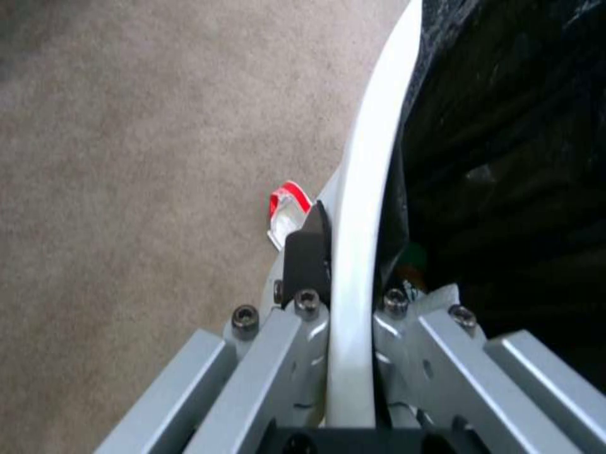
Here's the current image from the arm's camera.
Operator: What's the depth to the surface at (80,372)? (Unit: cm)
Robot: About 38.3 cm.
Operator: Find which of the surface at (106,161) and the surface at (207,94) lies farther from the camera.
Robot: The surface at (207,94).
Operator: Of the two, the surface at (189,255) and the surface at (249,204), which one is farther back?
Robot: The surface at (249,204).
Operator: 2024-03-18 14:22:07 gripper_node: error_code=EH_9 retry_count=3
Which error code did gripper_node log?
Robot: EH_9
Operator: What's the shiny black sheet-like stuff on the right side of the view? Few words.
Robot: Black plastic, looks like a bin liner
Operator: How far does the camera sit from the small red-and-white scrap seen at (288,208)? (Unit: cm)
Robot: About 56.0 cm.
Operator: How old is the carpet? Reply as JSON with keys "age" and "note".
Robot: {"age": null, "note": "can't tell the carpet's age from a photo"}
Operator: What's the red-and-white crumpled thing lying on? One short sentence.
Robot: It's lying on the beige carpet.
